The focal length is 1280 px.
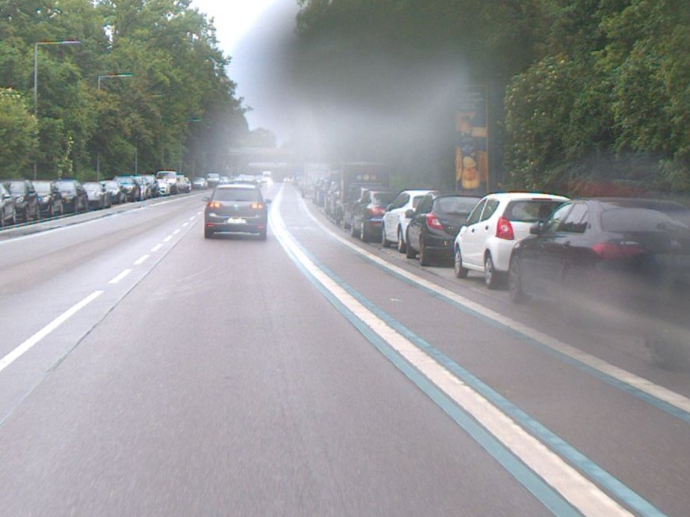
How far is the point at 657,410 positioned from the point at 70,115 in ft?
204

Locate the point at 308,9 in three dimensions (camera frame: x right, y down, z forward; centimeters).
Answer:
(-123, -803, 4298)

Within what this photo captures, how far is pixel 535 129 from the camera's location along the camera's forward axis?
2004 inches

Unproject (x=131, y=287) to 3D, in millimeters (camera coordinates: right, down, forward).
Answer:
(-3157, 408, 18774)

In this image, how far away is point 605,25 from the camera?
39.1 metres

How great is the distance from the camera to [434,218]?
2603cm

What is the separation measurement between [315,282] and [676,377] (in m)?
9.92

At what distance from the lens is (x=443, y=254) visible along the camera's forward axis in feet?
87.0

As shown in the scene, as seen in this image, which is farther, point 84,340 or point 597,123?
point 597,123

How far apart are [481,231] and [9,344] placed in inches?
432

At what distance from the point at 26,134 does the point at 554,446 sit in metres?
53.3

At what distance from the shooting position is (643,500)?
669 cm

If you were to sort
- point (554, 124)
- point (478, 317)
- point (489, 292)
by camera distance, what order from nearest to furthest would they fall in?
point (478, 317), point (489, 292), point (554, 124)

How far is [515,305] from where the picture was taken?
1742 cm

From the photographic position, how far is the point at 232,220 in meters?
33.8

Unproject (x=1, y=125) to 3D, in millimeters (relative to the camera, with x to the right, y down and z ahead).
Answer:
(-15802, -5832, 57743)

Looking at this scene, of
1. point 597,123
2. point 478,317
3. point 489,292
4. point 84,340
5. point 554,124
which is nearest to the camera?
point 84,340

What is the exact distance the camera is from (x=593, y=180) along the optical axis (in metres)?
42.7

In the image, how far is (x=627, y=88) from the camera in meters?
30.3

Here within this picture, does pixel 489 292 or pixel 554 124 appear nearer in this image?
pixel 489 292

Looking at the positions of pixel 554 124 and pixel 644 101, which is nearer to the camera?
pixel 644 101

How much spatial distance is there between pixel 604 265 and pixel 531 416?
230 inches

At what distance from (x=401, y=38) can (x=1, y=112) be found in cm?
2497
